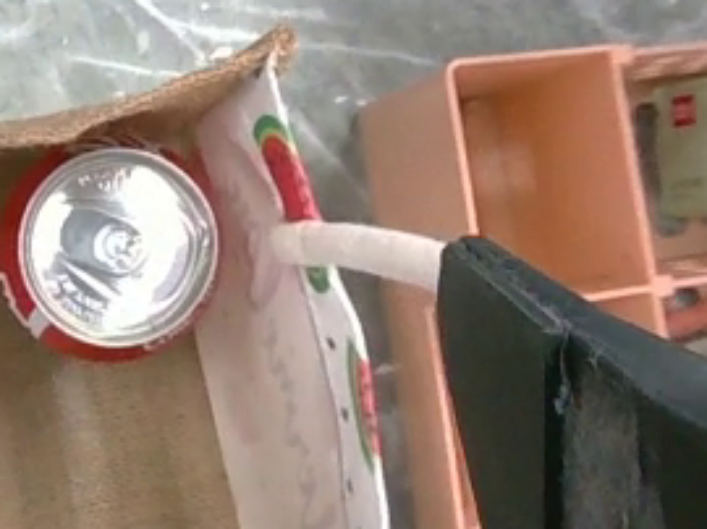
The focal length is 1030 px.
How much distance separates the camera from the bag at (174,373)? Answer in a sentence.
The estimated depth of the bag at (174,373) from the camera is 0.394 m.
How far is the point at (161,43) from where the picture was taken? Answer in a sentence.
By my estimate, the point at (161,43) is 0.396 m from the camera.
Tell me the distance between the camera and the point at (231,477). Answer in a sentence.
The point at (231,477) lies at roughly 0.392 m from the camera.
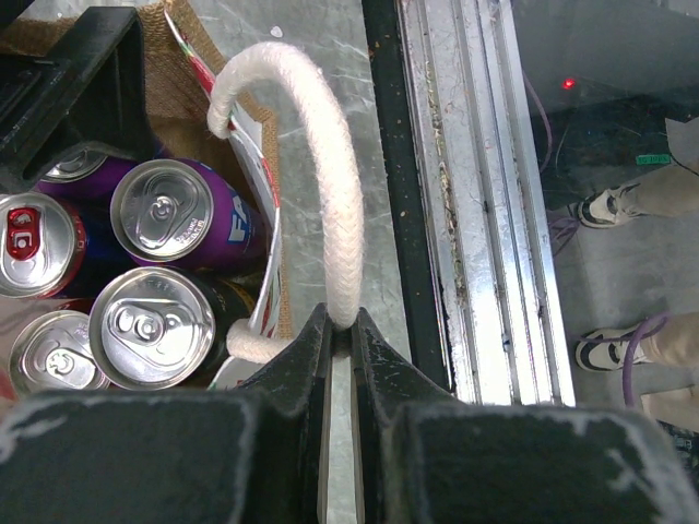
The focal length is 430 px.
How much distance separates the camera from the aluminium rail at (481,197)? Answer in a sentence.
The estimated depth of the aluminium rail at (481,197) from the camera is 0.337 m.
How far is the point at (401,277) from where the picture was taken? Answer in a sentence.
By my estimate, the point at (401,277) is 0.344 m from the camera.
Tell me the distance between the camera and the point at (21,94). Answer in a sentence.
The point at (21,94) lies at roughly 0.137 m from the camera.
